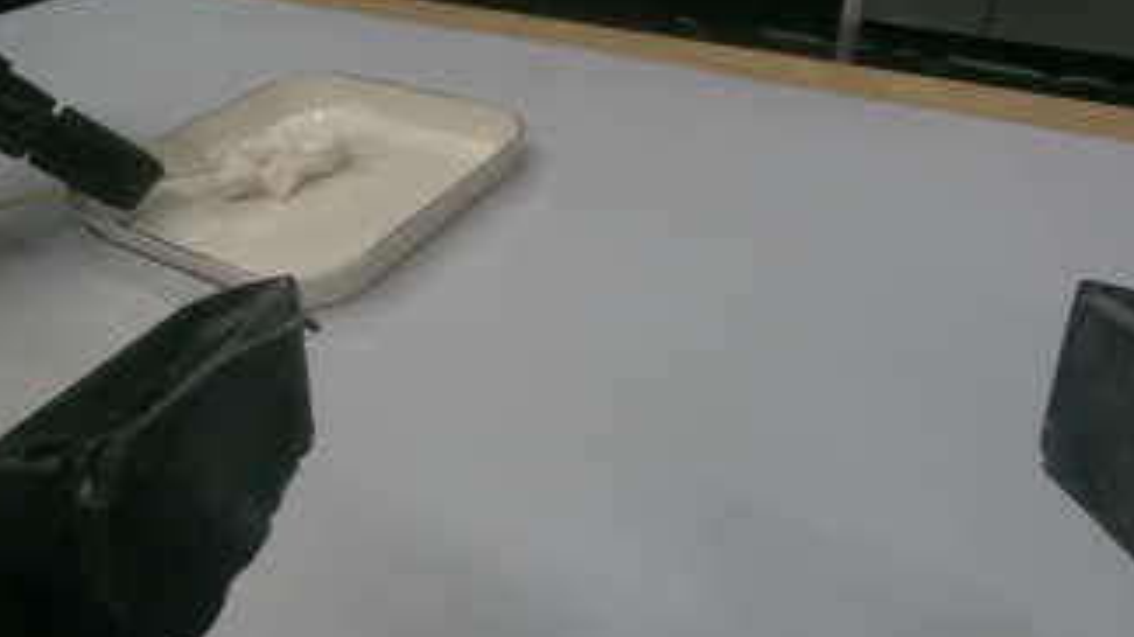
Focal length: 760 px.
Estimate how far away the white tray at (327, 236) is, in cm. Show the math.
Actual span ≈ 15.7 cm
Edges: (162, 259), (492, 106)
Span in pixels = sqrt((492 - 162)^2 + (259 - 106)^2) = 364 px
Distance from the camera = focal length * actual span / span in pixels = 760 * 15.7 / 364 = 32.8 cm
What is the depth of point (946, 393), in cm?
22.9
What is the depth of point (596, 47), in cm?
53.0
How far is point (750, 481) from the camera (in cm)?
20.4
